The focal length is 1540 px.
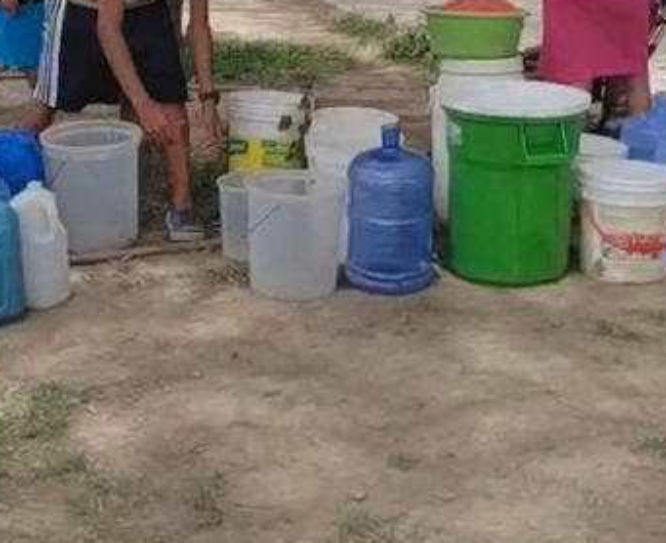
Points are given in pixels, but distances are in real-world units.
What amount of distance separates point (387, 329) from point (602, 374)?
26.8 inches

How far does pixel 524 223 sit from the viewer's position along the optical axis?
4952 mm

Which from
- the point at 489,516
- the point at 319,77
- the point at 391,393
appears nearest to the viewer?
the point at 489,516

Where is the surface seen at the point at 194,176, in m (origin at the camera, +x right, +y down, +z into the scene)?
(-0.56, -0.38, 6.19)

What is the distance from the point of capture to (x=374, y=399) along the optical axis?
164 inches

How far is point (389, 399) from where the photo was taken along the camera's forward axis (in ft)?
13.7

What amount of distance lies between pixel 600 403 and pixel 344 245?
124 centimetres

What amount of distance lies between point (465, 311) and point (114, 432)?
4.33 ft

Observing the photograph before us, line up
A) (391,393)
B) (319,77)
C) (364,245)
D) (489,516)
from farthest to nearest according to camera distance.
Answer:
(319,77) → (364,245) → (391,393) → (489,516)

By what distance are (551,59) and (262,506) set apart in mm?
2656

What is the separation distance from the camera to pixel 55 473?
12.3 ft

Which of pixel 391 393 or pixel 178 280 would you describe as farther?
pixel 178 280

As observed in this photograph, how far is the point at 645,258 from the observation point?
5.03 metres

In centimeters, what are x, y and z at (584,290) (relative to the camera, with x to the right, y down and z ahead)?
(81, 6, 502)

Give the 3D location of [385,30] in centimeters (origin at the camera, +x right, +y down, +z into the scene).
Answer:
(35, -159, 1012)

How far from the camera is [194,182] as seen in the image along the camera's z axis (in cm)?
613

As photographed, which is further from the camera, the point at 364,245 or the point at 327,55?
the point at 327,55

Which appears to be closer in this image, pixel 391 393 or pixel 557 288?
pixel 391 393

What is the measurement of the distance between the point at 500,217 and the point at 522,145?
0.26 meters

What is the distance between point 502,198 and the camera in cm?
494

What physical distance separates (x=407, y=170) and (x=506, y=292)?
537 millimetres

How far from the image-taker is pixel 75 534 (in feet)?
11.4

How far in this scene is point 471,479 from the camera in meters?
3.72
